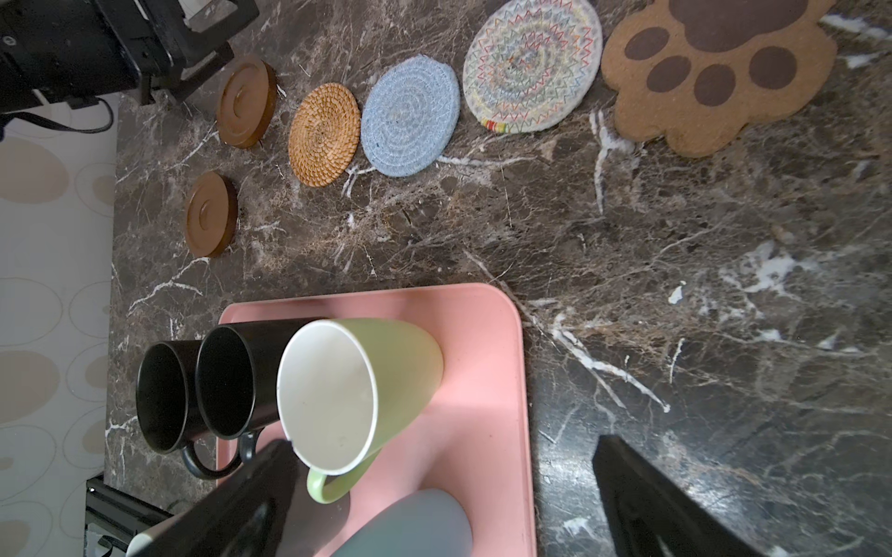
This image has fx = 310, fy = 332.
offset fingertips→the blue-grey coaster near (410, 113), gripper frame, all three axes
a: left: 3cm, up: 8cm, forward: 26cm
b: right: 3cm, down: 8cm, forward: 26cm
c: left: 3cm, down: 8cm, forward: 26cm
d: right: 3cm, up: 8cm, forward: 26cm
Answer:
a
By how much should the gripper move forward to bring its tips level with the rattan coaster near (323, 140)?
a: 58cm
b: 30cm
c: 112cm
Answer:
b
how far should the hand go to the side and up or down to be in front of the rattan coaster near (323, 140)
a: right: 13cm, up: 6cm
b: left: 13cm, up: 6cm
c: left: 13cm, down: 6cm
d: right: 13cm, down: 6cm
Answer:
b
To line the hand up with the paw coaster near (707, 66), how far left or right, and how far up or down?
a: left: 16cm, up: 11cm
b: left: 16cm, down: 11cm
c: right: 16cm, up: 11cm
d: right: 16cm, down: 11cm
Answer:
c
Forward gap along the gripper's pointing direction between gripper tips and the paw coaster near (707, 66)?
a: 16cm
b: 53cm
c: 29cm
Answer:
a
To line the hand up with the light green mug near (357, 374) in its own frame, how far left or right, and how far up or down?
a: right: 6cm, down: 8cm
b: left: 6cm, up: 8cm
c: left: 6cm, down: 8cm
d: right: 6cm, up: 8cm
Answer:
c
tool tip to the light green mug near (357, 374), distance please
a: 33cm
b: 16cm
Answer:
b
